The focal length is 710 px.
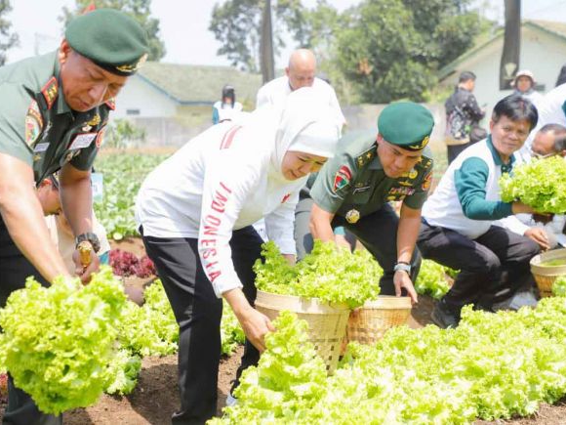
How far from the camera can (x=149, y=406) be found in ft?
15.7

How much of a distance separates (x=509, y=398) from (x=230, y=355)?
2395mm

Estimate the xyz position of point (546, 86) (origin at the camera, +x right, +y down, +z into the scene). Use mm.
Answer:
(14379, -6857, 38777)

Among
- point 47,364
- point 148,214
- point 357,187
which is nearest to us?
point 47,364

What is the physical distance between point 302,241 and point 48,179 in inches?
82.2

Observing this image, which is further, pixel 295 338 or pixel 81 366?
pixel 295 338

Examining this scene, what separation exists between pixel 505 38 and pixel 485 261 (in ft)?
45.8

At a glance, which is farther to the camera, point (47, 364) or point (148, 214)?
point (148, 214)

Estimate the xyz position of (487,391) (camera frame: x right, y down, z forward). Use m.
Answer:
(1.12, 0.98, 3.91)

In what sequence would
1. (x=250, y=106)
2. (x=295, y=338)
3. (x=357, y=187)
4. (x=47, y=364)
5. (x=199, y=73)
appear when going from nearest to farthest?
(x=47, y=364) < (x=295, y=338) < (x=357, y=187) < (x=250, y=106) < (x=199, y=73)

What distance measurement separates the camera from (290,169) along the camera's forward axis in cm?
353

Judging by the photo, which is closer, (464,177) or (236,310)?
(236,310)

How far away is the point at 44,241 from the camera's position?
2.73 m

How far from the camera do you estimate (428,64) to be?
4737cm

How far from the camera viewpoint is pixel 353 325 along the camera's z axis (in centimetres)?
444

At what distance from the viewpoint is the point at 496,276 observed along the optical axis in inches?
250

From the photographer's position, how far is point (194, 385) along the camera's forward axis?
12.8 ft

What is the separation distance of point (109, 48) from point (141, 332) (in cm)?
287

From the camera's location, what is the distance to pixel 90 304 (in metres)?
2.69

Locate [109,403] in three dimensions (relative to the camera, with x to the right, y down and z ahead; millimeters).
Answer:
(-1134, 1246, 4680)

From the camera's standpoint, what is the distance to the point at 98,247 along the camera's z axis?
391cm

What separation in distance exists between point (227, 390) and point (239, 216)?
1774mm

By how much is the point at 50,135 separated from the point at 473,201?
3.56 m
